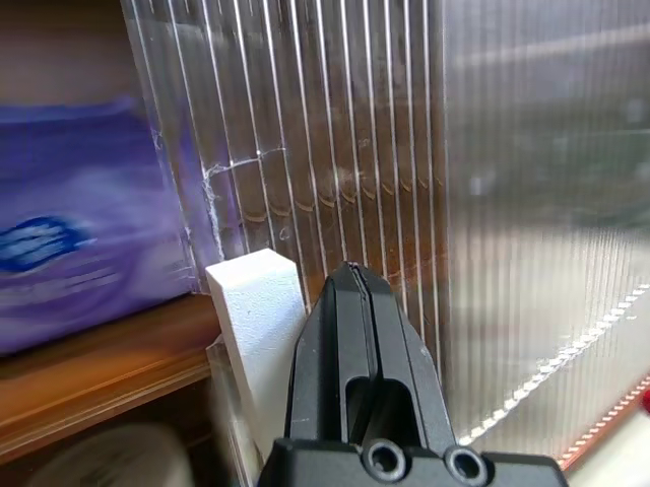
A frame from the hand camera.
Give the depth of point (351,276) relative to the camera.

9.7 cm.

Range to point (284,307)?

8.9 cm.

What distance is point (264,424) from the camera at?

8.8 cm.

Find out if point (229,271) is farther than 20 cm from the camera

No.

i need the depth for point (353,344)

7.4 cm.

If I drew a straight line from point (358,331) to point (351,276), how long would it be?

2.1 cm.

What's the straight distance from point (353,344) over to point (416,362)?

1.2 cm.

